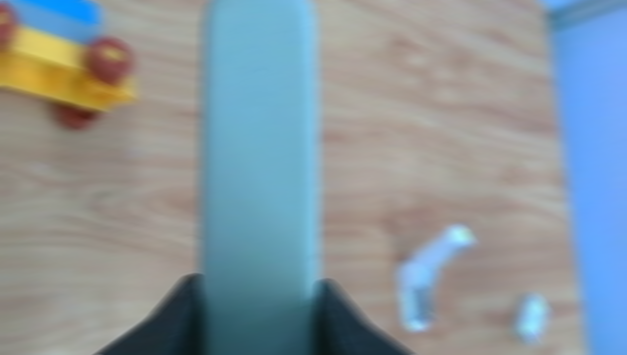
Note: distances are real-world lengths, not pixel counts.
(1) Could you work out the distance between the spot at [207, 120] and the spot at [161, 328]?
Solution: Approximately 5.0 cm.
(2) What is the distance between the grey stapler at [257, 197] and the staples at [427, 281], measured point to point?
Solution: 44.1 cm
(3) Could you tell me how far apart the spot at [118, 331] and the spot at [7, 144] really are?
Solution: approx 13.5 cm
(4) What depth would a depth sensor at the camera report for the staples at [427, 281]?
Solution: It's 53.8 cm away.
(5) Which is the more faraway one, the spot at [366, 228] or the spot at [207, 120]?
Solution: The spot at [366, 228] sits farther back.
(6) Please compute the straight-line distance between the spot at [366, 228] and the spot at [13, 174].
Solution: They're about 31.4 cm apart.
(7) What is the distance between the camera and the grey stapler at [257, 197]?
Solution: 12.5 cm or so.
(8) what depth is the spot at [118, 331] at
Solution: 34.4 cm or so.
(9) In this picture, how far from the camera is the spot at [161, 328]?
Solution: I'd estimate 10.0 cm.
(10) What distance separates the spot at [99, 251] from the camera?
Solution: Close to 34.5 cm.
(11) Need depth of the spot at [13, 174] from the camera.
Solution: Depth: 31.7 cm.
